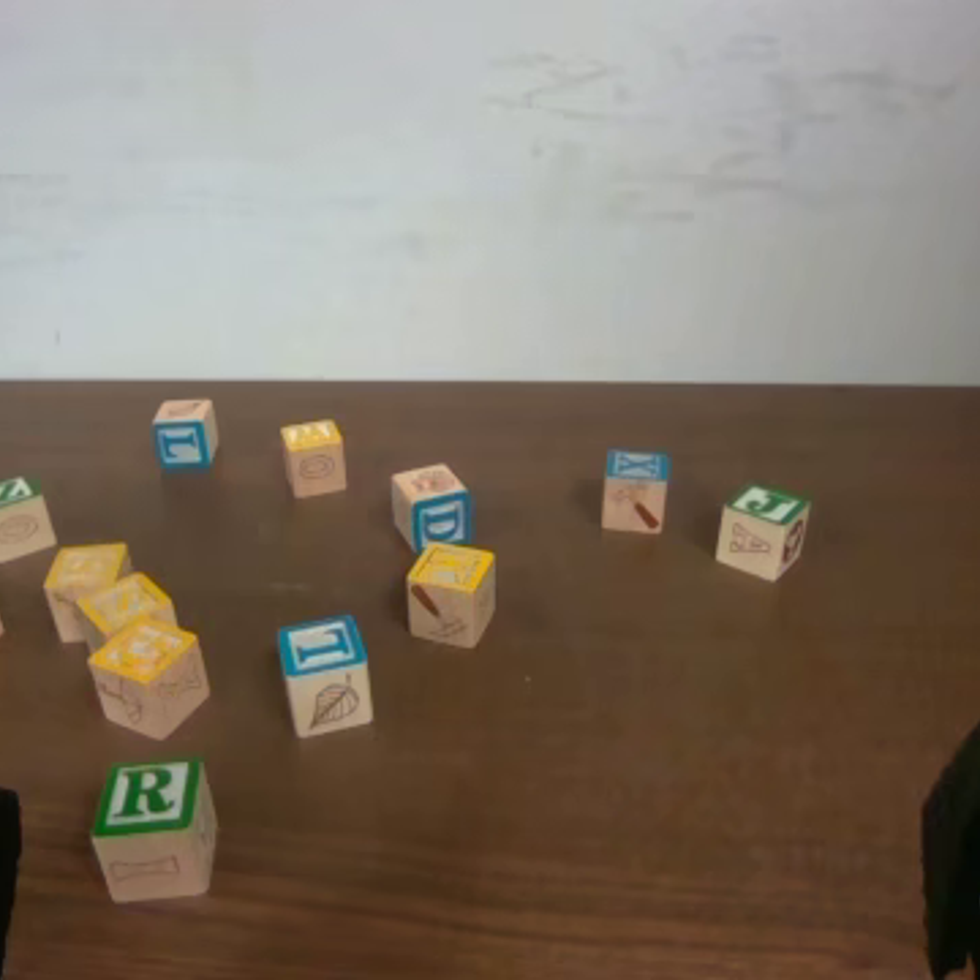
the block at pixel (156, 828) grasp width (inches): 1.5
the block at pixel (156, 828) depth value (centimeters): 26.7
